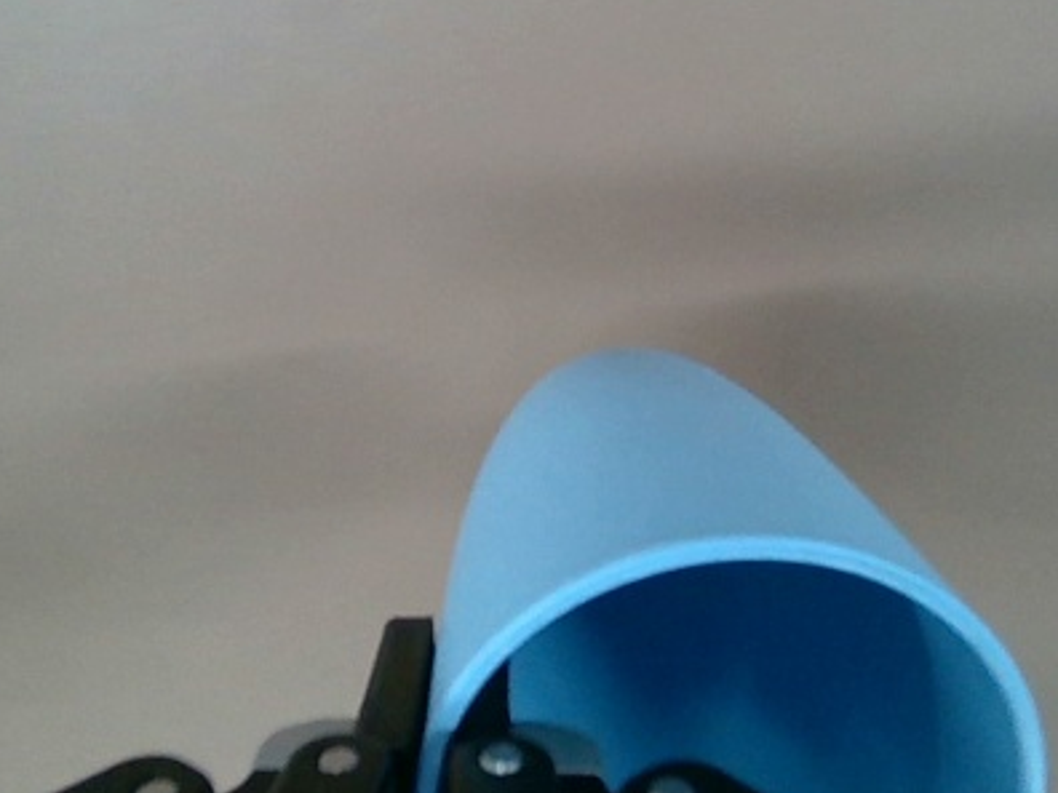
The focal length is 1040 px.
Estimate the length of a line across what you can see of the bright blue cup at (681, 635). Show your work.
Actual size: about 6.8 cm
Edge pixels: (438, 633), (999, 638)
Size in the image = sqrt((999 - 438)^2 + (638 - 633)^2) = 561 px
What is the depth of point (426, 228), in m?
0.345
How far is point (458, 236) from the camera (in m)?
0.346
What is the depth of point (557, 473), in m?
0.152
